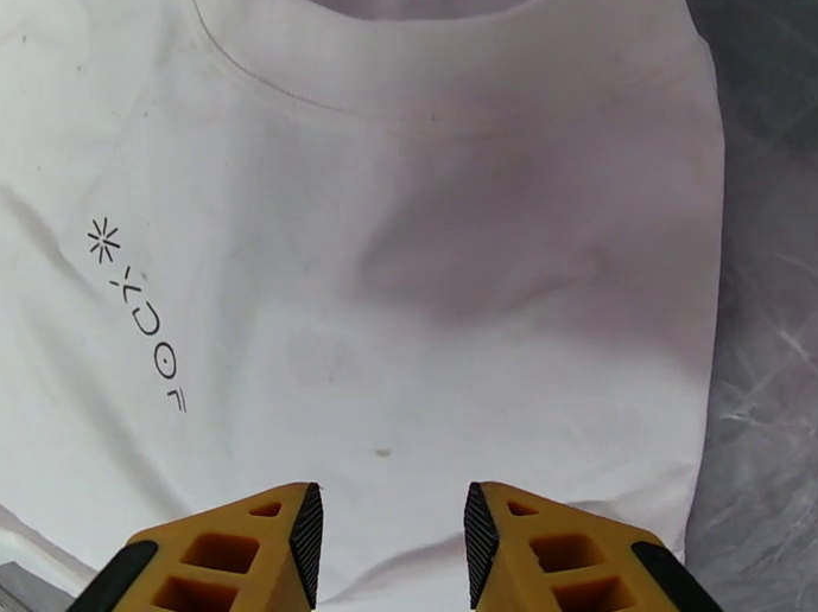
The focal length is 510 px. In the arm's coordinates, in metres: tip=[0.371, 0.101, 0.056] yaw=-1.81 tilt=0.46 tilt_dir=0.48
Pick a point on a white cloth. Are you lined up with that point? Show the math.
White cloth: at (240, 237)
Spot straight below the gripper: (453, 409)
Offset right in the image ≈ -0.065 m
Offset up in the image ≈ 0.047 m
Image right, in the arm's axes = (cos(yaw), sin(yaw)) = (cos(-1.81), sin(-1.81)) = (-0.237, -0.972)
Image up, in the arm's axes = (-sin(yaw), cos(yaw)) = (0.972, -0.237)
Move = offset right × image right + offset up × image up = -0.065 × (-0.237, -0.972) + 0.047 × (0.972, -0.237) = (0.061, 0.052) m
Goal = tip + move = (0.371, 0.101) + (0.061, 0.052) = (0.432, 0.153) m
Length of the move = √(0.061² + 0.052²) = 0.080 m
Lined up (within 0.02 m)? 0.080 ≥ 0.02, so no
